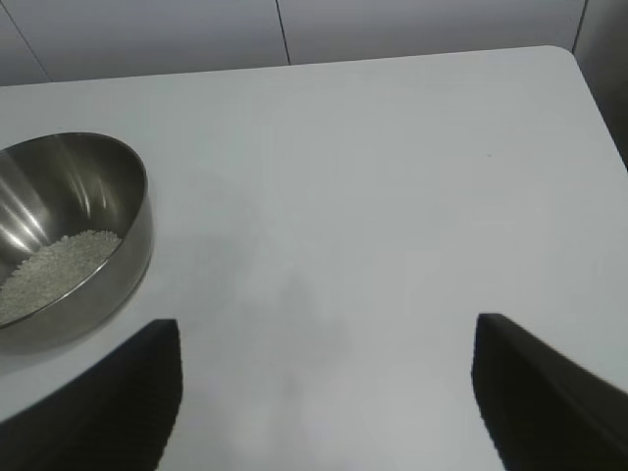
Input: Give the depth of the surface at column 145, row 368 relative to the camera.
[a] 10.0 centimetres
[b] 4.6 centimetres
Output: [a]
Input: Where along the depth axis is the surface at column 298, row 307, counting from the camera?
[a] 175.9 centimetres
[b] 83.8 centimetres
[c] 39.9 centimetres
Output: [c]
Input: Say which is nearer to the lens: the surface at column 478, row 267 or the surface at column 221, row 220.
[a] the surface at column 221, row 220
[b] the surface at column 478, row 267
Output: [b]
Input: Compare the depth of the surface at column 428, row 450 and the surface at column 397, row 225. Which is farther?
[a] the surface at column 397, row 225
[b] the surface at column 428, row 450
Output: [a]
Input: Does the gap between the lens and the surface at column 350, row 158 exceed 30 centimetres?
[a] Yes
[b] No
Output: [a]
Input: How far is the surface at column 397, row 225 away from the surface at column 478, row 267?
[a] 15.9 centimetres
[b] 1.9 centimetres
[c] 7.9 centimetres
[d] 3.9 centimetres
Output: [c]
